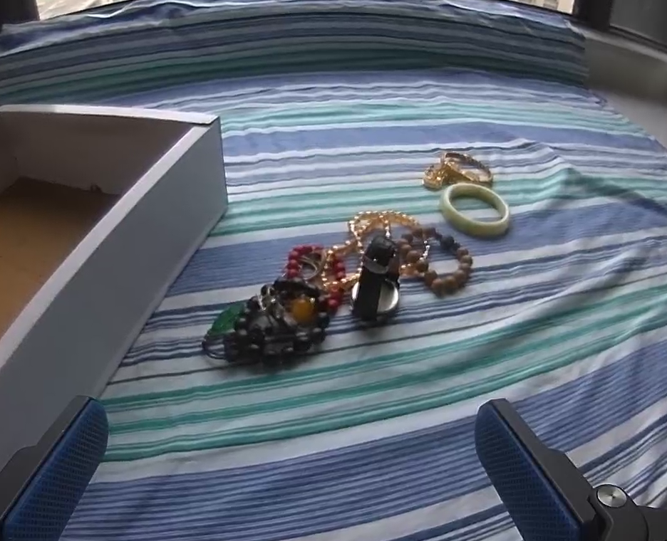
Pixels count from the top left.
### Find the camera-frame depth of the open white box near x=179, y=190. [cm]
approximately 32.7 cm

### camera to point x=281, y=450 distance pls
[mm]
approximately 266 mm

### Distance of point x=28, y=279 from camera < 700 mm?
yes

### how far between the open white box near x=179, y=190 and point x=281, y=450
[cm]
approximately 21.0 cm

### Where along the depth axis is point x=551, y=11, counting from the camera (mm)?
approximately 854 mm

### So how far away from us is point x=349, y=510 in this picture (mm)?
approximately 240 mm

